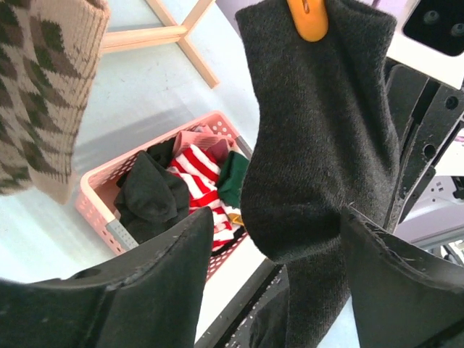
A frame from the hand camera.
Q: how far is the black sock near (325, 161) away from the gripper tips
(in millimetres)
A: about 34 millimetres
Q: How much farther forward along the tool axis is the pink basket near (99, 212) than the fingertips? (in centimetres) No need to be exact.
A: about 12 centimetres
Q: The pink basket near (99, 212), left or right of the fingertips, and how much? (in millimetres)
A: 211 millimetres left
